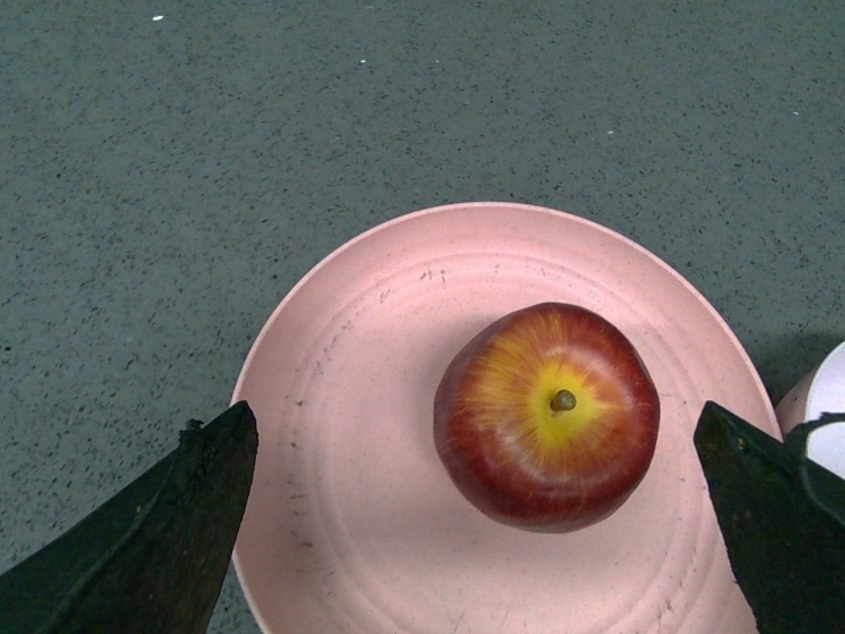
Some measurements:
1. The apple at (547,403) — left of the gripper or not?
no
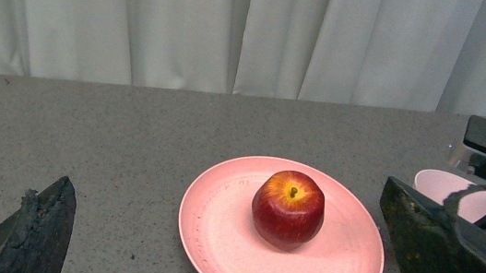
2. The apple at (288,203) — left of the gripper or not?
no
